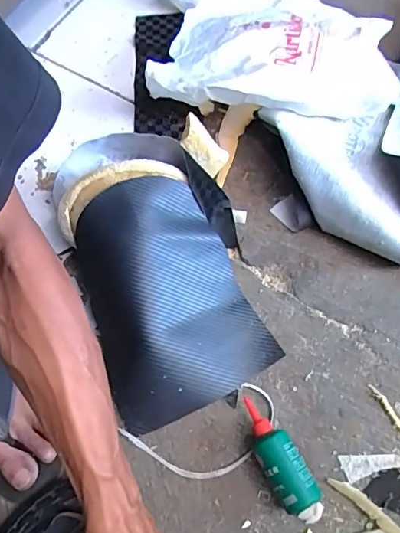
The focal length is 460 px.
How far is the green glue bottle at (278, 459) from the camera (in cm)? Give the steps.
Opposite edges: (244, 395), (314, 523)
True span ≈ 15.4 cm
Span in pixels = √((314 - 244)² + (523 - 395)²) = 146 px
Distance from the camera = focal length · true span / span in pixels = 460 · 15.4 / 146 = 48.5 cm
